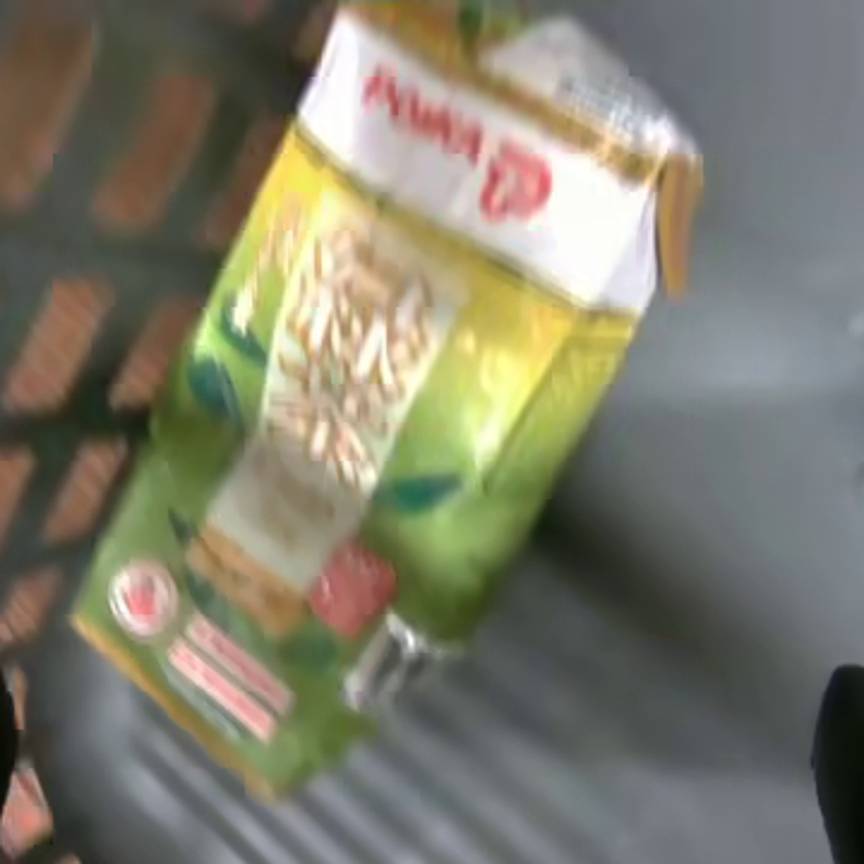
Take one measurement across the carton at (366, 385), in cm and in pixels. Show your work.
True size: about 6.5 cm
Edges: (204, 312), (556, 472)
Size in the image = sqrt((556 - 204)^2 + (472 - 312)^2) = 387 px
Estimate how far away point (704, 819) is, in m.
0.15
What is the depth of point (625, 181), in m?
0.10
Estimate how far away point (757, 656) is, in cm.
14.3
